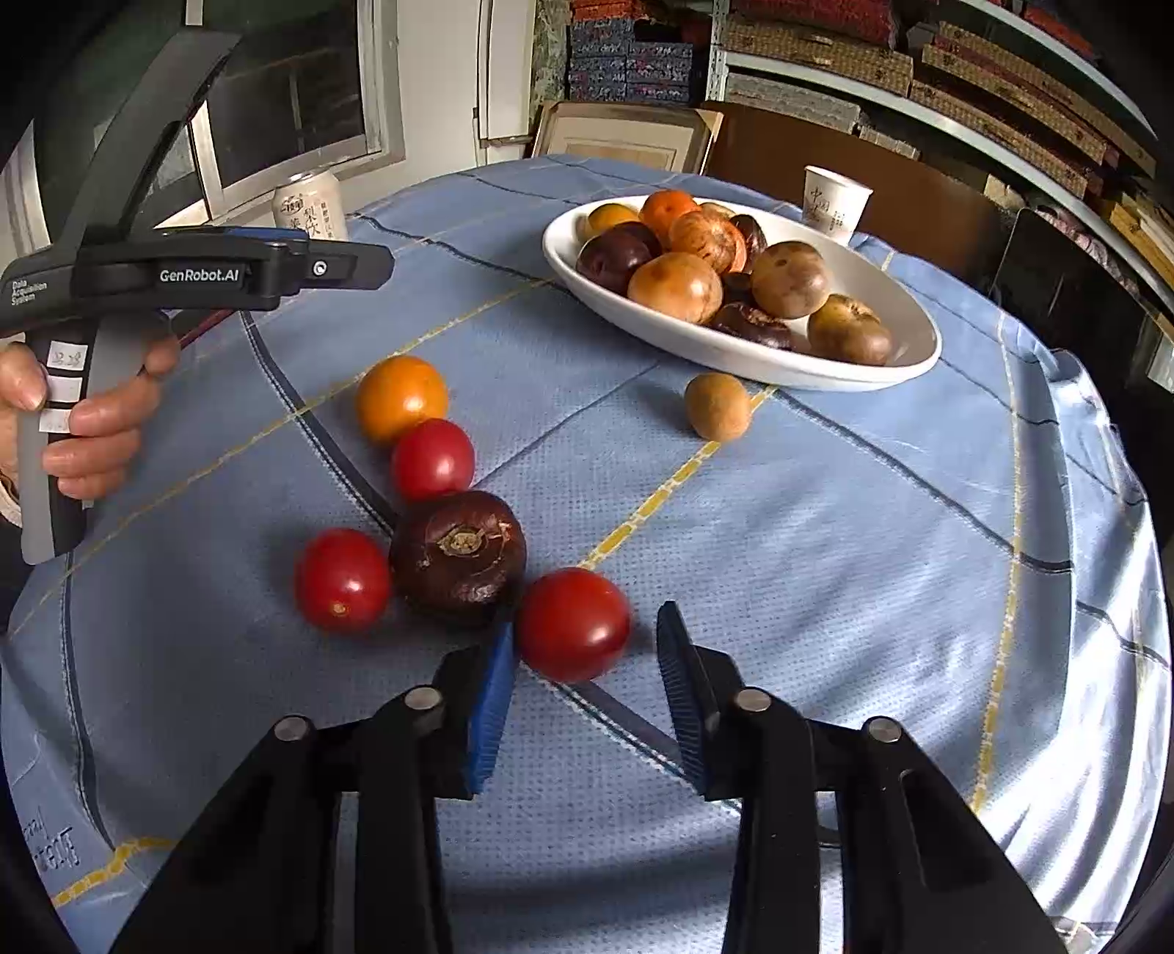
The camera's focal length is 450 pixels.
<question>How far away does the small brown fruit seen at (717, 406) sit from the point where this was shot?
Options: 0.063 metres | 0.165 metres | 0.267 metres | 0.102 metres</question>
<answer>0.165 metres</answer>
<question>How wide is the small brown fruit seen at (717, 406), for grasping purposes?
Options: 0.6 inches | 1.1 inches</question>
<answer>1.1 inches</answer>
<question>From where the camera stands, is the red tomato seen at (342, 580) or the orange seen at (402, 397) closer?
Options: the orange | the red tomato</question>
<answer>the red tomato</answer>
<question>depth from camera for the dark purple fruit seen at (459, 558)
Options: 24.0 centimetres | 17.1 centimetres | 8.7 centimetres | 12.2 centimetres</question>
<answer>12.2 centimetres</answer>
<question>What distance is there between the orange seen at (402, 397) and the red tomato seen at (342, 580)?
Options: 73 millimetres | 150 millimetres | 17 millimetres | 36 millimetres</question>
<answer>73 millimetres</answer>
